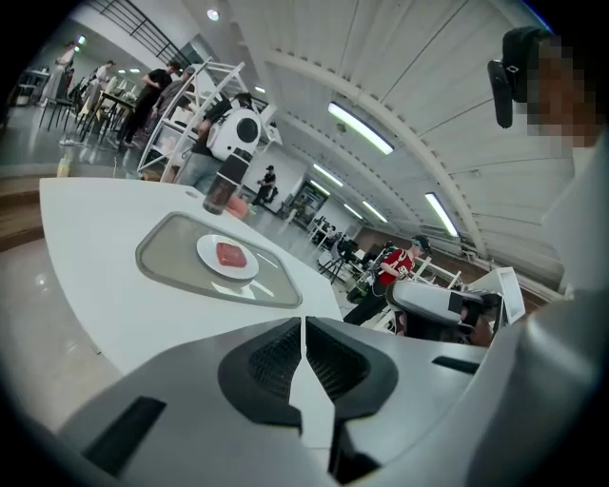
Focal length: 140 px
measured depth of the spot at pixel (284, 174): 467.2 centimeters
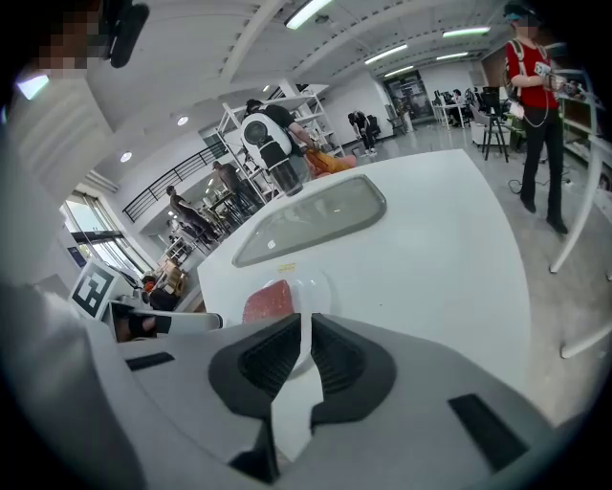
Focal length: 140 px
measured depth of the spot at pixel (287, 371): 8.2 centimeters
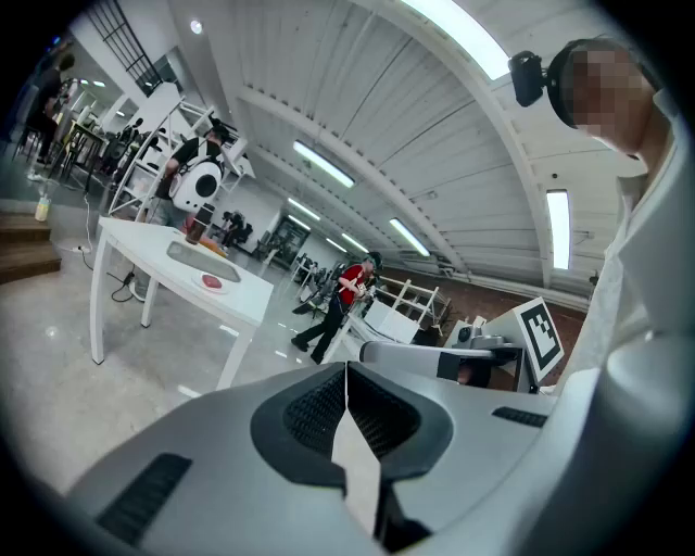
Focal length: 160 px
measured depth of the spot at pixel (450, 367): 10.7 centimeters
